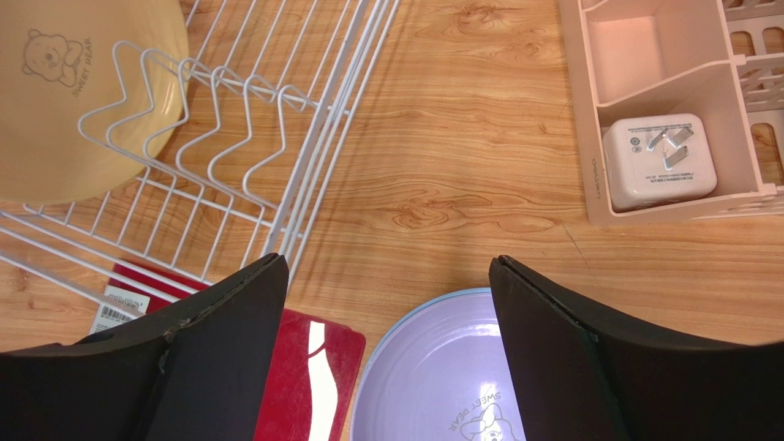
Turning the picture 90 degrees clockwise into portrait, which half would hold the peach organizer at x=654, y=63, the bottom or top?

bottom

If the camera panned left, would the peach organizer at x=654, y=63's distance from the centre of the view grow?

yes

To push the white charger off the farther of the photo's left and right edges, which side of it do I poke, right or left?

right

